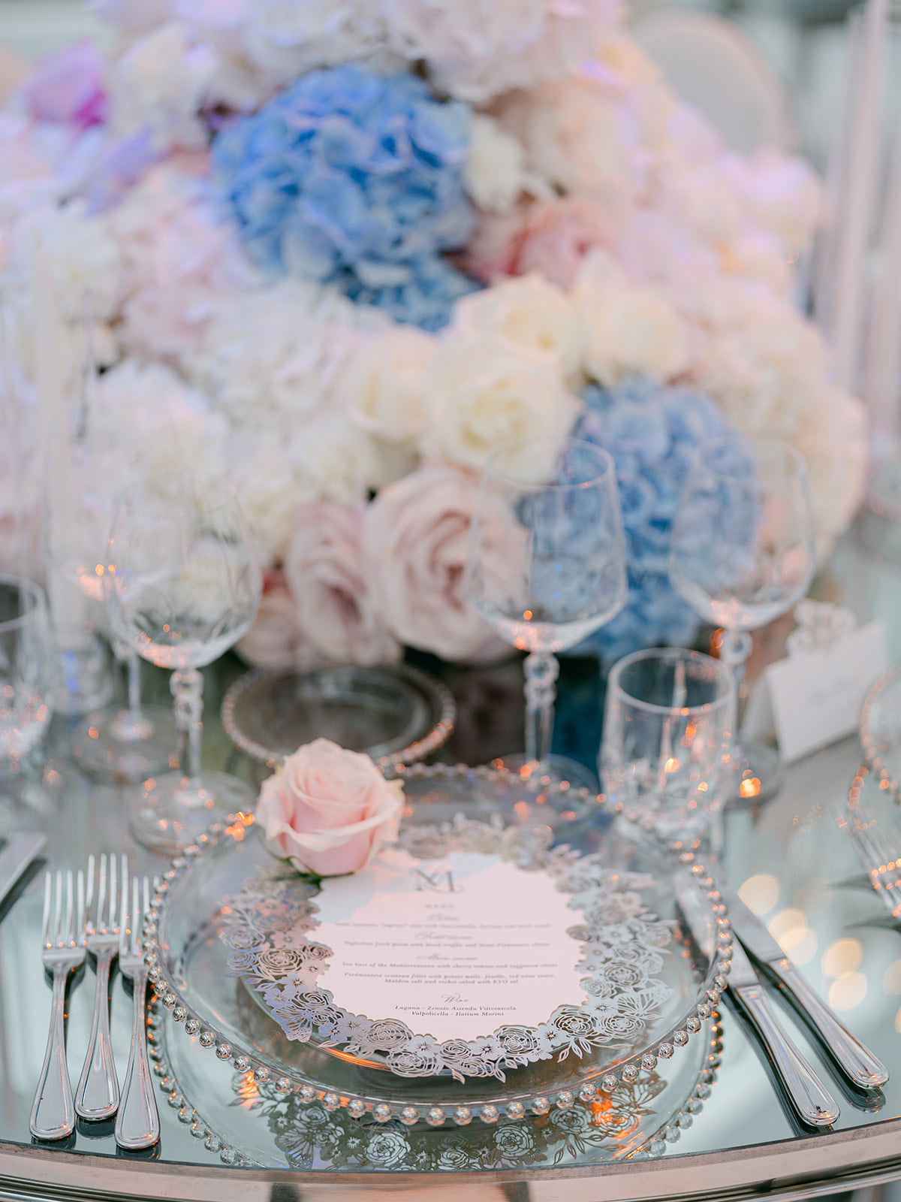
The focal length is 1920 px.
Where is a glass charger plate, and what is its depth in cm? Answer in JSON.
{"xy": [436, 1097], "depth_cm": 98.1}
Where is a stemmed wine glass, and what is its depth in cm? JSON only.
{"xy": [180, 630], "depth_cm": 120.2}
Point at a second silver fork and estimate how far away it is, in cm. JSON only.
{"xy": [106, 951], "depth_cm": 109.5}
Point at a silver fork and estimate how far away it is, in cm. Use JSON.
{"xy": [137, 1073], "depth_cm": 100.1}
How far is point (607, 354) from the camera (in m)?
1.39
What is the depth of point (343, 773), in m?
1.12
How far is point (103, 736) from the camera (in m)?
1.35
